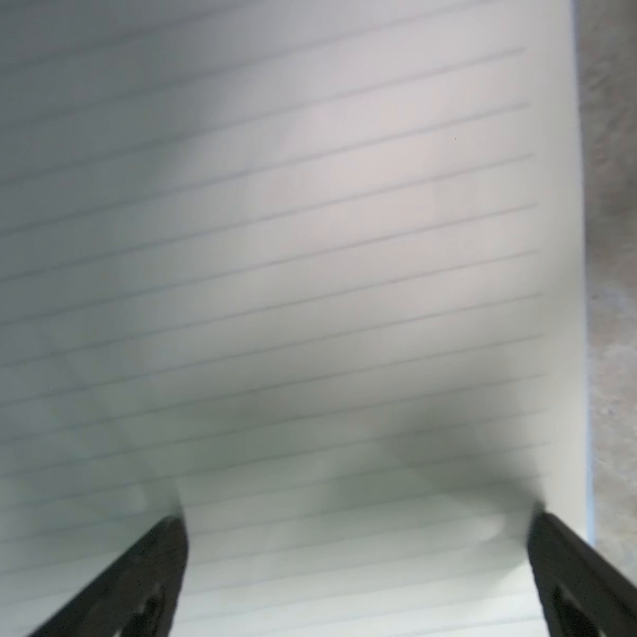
Operator: Needed: the hand-frame displacement taking the fingertips to the lined sheet located at (240,221). (Unit: centimetres)
Robot: 2.6 to the left, 7.1 up and 1.8 forward
